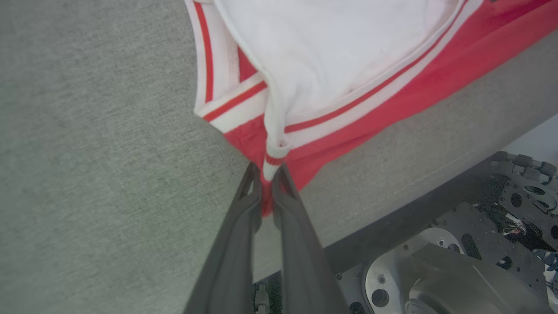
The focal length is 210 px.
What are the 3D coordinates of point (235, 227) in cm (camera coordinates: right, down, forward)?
(-1.4, 2.5, 6.7)

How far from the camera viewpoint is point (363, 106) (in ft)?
0.376

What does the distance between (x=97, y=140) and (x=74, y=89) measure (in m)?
0.030

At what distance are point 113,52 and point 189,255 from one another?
0.389 feet

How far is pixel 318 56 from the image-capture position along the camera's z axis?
0.109 metres

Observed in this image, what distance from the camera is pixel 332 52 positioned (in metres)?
0.112

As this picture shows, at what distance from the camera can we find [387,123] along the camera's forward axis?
0.399 ft

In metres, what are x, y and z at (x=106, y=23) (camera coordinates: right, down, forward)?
(-0.094, -0.068, 0.111)

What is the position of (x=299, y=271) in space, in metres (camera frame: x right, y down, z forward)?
(0.005, 0.033, 0.057)

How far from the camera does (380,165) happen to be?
140 millimetres

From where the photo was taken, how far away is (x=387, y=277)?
349mm

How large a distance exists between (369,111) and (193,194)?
0.350 ft

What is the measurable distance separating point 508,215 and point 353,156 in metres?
0.445

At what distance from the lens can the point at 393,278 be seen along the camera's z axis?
350 mm

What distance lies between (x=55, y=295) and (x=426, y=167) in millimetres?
243

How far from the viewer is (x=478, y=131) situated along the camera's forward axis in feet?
0.511

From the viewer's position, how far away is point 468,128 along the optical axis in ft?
0.502

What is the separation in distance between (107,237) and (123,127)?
6.0 centimetres
